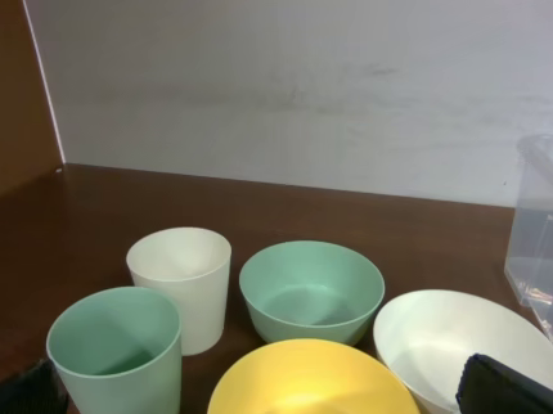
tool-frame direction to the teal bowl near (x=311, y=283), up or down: down
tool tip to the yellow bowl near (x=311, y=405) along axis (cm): 13.5
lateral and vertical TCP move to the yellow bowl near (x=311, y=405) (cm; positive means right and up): [3.2, -16.1]
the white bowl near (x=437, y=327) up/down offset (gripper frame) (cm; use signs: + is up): -14.7
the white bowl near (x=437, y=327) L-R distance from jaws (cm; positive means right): 14.1
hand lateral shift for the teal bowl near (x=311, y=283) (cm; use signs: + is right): 4.4
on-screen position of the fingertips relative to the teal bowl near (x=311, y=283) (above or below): below
